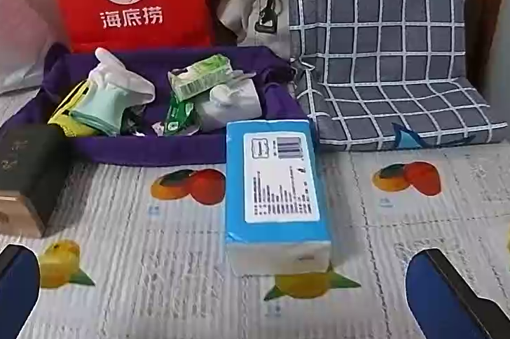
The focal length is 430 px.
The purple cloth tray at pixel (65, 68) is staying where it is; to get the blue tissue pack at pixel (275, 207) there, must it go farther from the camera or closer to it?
farther
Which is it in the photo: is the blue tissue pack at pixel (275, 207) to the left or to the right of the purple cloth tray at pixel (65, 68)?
right
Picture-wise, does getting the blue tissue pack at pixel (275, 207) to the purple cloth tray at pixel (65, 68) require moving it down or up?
up
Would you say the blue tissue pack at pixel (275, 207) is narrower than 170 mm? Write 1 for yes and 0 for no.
1
